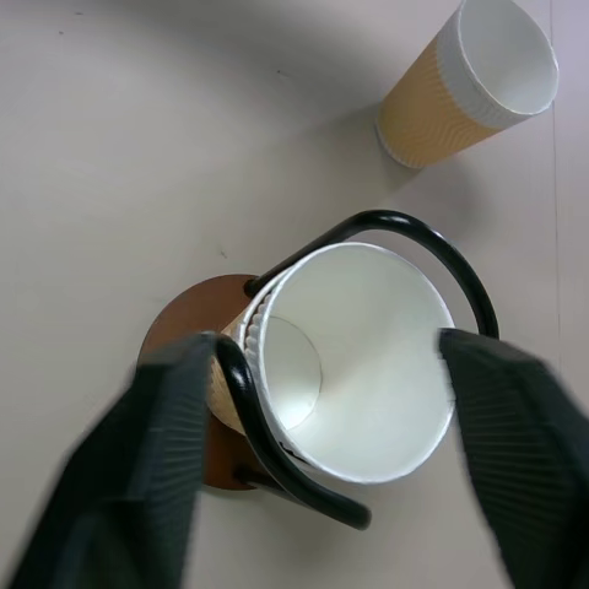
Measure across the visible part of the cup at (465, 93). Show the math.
Actual size ≈ 6.2 cm
Edge pixels: (438, 34), (486, 137)
Size in the image = √((486 - 438)² + (137 - 34)²) = 114 px
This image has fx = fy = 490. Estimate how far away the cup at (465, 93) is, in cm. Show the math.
Depth = focal length × actual size / size in the image = 490 × 6.2 / 114 = 26.6 cm
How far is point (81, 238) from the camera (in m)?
0.23
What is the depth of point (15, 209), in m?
0.22
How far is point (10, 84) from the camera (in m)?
0.23
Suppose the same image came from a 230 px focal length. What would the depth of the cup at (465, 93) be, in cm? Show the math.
Depth = focal length × actual size / size in the image = 230 × 6.2 / 114 = 12.5 cm
